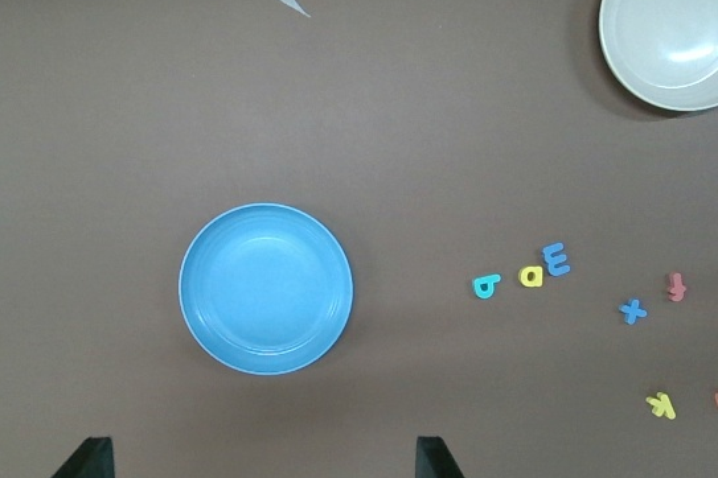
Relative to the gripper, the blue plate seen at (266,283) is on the left.
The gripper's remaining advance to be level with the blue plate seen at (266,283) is 43.4 cm.
